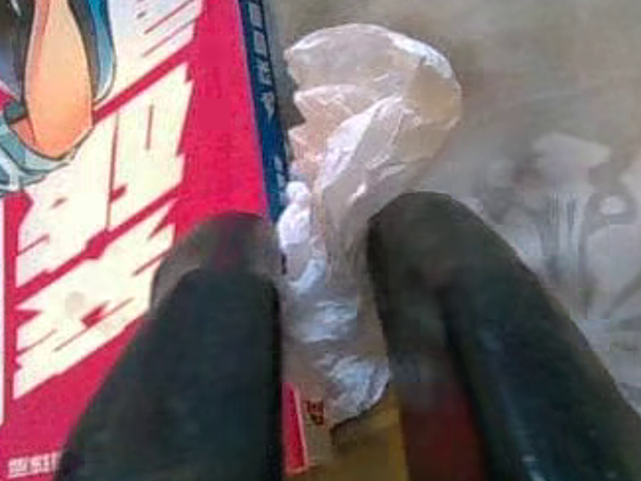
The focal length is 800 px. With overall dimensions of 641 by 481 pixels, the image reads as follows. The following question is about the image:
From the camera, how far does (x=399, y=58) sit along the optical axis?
0.13 metres

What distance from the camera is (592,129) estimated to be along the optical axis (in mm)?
124

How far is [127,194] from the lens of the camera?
5.41 inches

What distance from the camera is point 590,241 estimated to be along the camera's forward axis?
12.0 centimetres

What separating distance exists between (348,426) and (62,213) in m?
0.06

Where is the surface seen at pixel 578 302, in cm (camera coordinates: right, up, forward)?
(3.9, -0.9, 11.8)

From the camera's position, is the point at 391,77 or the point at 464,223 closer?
the point at 464,223

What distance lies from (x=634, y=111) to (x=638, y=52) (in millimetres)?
10

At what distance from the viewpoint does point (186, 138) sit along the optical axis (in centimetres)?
13.7

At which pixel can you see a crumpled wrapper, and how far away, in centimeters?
(356,174), 12.4 centimeters

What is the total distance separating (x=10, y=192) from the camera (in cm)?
14.4

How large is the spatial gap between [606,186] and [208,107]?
67 mm

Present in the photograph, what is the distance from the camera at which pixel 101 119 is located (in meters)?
0.14

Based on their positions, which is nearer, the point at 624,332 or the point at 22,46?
the point at 624,332

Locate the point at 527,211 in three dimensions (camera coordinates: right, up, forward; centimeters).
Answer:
(3.2, 0.4, 12.3)

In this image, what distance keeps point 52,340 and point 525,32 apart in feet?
0.31

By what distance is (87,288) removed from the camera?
0.14 metres

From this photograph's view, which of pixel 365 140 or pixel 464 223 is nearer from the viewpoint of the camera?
pixel 464 223
